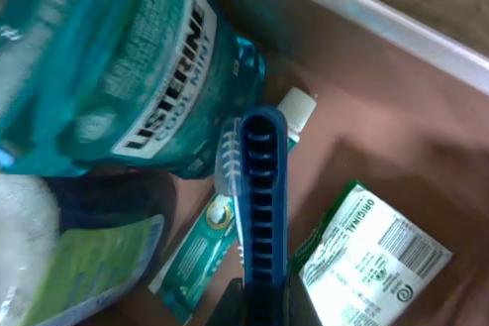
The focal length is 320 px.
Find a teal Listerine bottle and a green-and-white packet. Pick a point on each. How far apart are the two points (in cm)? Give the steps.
Teal Listerine bottle: at (126, 89), depth ≈ 8.4 cm
Green-and-white packet: at (372, 263), depth ≈ 14.1 cm
Gap in the image plane ≈ 10.6 cm
Depth gap = 14.1 − 8.4 = 5.7 cm
Distance = √(gap in the image plane² + depth gap²) = √(10.6² + 5.7²) = 12.0 cm
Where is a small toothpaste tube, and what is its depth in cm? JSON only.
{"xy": [205, 252], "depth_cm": 18.2}
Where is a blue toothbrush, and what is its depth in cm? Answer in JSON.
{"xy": [259, 198], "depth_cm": 7.7}
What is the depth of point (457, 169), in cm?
16.2
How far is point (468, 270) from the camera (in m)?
0.162
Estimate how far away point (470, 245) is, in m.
0.162
